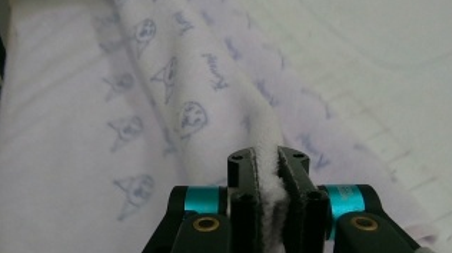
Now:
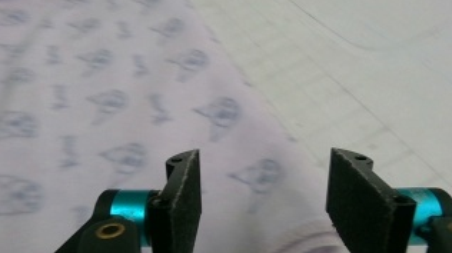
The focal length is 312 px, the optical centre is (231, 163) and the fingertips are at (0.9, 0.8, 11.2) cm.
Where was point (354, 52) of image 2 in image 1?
[376, 70]
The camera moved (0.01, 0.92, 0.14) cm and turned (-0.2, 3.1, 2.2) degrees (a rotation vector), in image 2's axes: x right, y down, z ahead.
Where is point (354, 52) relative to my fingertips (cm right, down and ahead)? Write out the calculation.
In image 1: (376, 70)
Lens distortion: small
Corrected for the turn = (376, 70) rotated by (0.2, -3.1, -2.2) degrees = (353, 66)
Shift in y = 66 - 52 = 14 px
Pixels from centre = 66 - 163 = -97 px
Depth = (focal length × move down - pixels from centre × move ahead) / shift = (312 × 0.92 - (-97) × 0.14) / 14 = (287.04 - (-13.58)) / 14 = 300.62 / 14 = 21.5 cm
Right of the camera ≈ 8.5 cm
Down from the camera ≈ -7.8 cm
Offset = (right, down, depth) - fingertips = (8.5, -7.8, 21.5) - (0.9, 0.8, 11.2) = (7.6, -8.6, 10.3) cm
Would the fingertips close on that exact spot? no
